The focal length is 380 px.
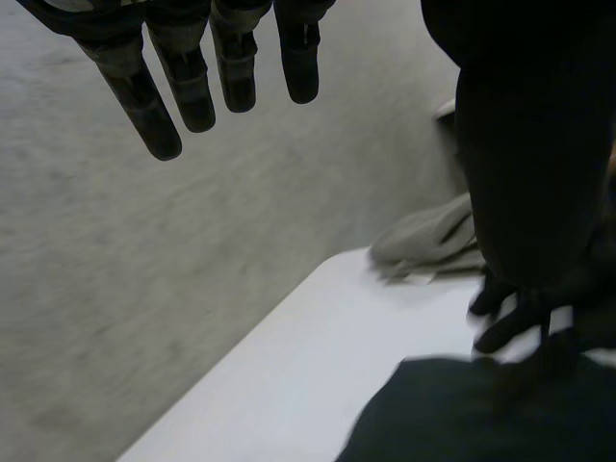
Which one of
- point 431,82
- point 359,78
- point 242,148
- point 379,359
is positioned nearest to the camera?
point 379,359

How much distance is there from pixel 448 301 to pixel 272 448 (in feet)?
0.908

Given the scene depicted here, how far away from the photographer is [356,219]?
1.068 m

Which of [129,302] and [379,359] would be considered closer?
[379,359]

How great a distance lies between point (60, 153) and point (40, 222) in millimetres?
113

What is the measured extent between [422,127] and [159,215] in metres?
1.159

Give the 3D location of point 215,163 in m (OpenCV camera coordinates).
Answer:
(-0.191, -0.145, 0.769)

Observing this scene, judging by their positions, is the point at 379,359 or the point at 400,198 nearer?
the point at 379,359

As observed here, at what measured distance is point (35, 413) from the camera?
1.605 ft

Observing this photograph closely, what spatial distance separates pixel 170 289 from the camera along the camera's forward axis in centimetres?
65.1

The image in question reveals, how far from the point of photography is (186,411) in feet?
1.874

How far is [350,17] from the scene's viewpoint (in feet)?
4.162

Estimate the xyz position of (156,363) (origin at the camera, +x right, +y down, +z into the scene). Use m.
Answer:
(-0.247, 0.210, 0.610)

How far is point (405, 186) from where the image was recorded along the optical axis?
1.306 meters

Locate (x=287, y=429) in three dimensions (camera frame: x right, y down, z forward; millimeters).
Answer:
(-24, 216, 414)

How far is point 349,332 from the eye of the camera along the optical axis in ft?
1.785

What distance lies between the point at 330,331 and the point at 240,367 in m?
0.169

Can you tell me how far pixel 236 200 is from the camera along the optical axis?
0.787 metres

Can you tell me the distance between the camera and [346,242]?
1.021 meters

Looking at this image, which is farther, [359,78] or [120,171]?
[359,78]

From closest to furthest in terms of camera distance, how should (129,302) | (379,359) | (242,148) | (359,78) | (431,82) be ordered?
(379,359), (129,302), (242,148), (359,78), (431,82)

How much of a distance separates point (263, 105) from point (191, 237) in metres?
0.387

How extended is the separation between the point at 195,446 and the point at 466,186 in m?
1.581
